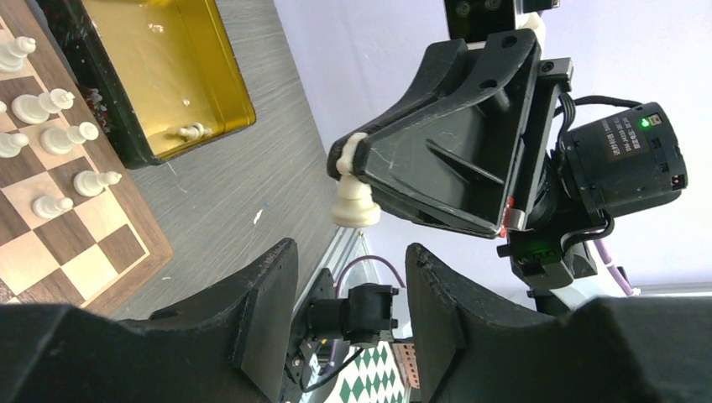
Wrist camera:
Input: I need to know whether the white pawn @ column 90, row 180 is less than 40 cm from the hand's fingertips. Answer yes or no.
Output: yes
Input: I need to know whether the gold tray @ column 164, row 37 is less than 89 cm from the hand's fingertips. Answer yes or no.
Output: yes
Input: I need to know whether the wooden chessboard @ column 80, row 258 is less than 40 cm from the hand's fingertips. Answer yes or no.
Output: yes
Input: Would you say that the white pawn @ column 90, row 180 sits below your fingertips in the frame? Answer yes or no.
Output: no
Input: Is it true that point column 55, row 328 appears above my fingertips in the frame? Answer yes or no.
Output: no
